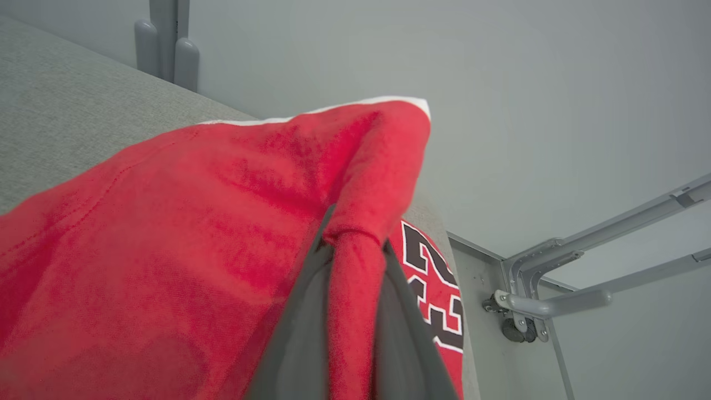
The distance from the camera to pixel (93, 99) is 0.19 meters.
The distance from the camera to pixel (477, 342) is 0.67 meters.
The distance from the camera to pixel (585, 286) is 0.86 meters.
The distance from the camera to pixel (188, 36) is 0.45 meters.
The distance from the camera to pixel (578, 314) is 0.67 meters.
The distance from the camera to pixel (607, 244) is 0.68 meters.
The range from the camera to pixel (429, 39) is 0.41 meters.
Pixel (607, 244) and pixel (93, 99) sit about 1.00 meters from each other.
